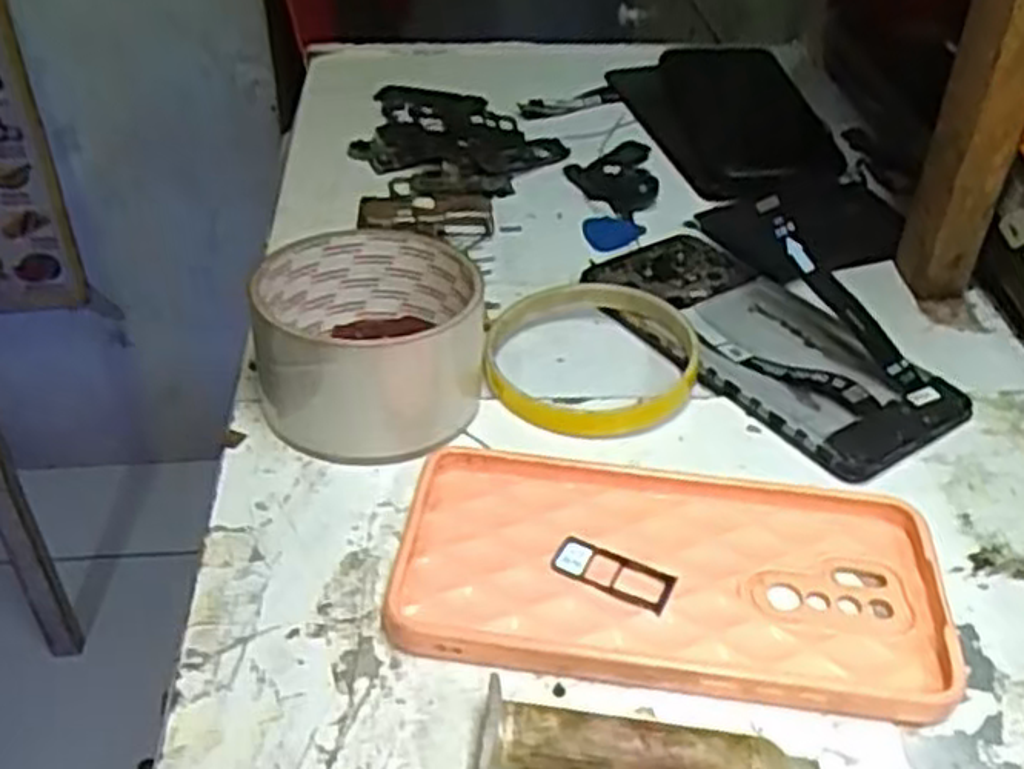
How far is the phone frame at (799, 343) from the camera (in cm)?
41.4
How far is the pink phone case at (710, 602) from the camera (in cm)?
31.7
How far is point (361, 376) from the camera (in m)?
0.35
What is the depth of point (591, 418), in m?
0.39
